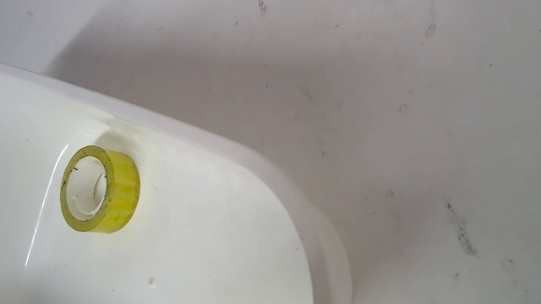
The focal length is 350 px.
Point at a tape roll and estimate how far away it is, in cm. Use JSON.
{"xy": [92, 193], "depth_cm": 21.9}
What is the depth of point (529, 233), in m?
0.131
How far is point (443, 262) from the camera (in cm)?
14.2
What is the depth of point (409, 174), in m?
0.151
